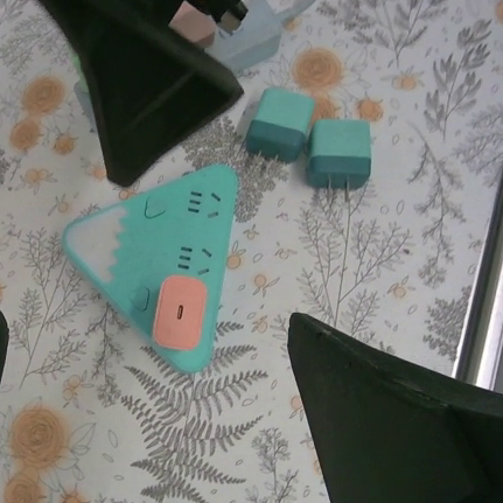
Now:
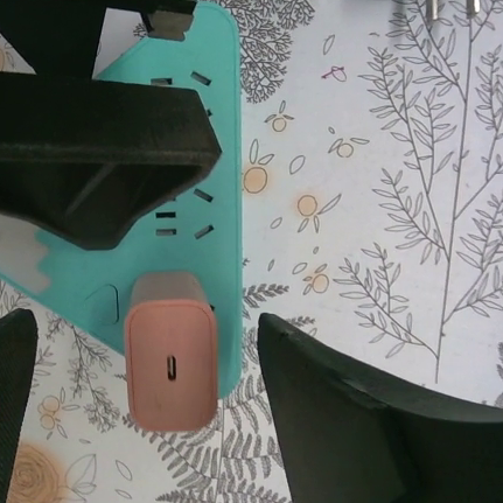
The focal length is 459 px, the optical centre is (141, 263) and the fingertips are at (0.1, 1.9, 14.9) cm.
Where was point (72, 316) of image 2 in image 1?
[120, 304]
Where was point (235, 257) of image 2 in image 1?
[215, 301]
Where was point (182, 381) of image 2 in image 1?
[185, 322]
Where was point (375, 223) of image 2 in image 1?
[296, 297]
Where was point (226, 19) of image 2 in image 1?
[232, 175]
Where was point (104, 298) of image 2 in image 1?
[141, 294]
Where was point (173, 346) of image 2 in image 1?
[184, 300]
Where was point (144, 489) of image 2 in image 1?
[123, 455]
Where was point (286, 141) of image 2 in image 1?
[253, 245]
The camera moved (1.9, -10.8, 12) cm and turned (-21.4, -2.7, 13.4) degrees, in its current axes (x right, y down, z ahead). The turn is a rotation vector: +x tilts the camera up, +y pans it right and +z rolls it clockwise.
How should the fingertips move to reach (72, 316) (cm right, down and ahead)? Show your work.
Same point in image 1: (120, 304)
Lens distortion: small
Without the rotation = (120, 304) rotated by (21.4, 2.7, -13.4) degrees = (131, 132)
Shift in y = 132 - 316 = -184 px
Pixels from centre = 132 - 263 = -131 px
Depth = (focal length * move down - pixels from centre * move ahead) / shift = (459 * (-10.8) - (-131) * 12) / (-184) = (-4957.2 - (-1572)) / (-184) = -3385.2 / (-184) = 18.4 cm
Right of the camera = (x - centre x) * depth / focal length = (72 - 141) * 18.4 / 459 = -2.8 cm
Down from the camera = (y - centre y) * depth / focal length = (316 - 263) * 18.4 / 459 = 2.1 cm
From the fingertips = (right, down, depth) - fingertips = (-2.8, 2.1, 18.4) - (0.1, 1.9, 14.9) = (-2.9, 0.2, 3.5) cm
Would closing now pinch that exact spot? no
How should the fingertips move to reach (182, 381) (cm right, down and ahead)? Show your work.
Same point in image 1: (185, 322)
Lens distortion: small
Without the rotation = (185, 322) rotated by (21.4, 2.7, -13.4) degrees = (201, 134)
Shift in y = 134 - 381 = -247 px
Pixels from centre = 134 - 263 = -129 px
Depth = (focal length * move down - pixels from centre * move ahead) / shift = (459 * (-10.8) - (-129) * 12) / (-247) = (-4957.2 - (-1548)) / (-247) = -3409.2 / (-247) = 13.8 cm
Right of the camera = (x - centre x) * depth / focal length = (182 - 141) * 13.8 / 459 = 1.2 cm
Down from the camera = (y - centre y) * depth / focal length = (381 - 263) * 13.8 / 459 = 3.5 cm
From the fingertips = (right, down, depth) - fingertips = (1.2, 3.5, 13.8) - (0.1, 1.9, 14.9) = (1.1, 1.6, -1.1) cm
Would closing now pinch that exact spot? yes
